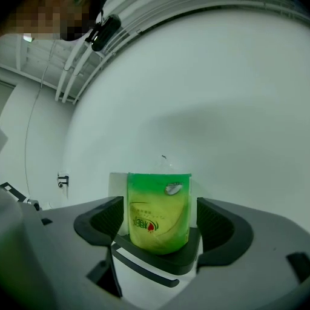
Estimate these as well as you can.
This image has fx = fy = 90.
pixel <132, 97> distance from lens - 28.4 cm
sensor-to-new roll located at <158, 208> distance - 10.0 cm
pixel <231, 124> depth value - 12.3 cm
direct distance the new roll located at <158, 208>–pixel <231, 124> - 17.5 cm
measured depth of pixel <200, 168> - 14.7 cm
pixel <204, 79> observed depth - 15.5 cm
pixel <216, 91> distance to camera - 13.9 cm
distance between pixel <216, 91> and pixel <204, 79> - 4.8 cm
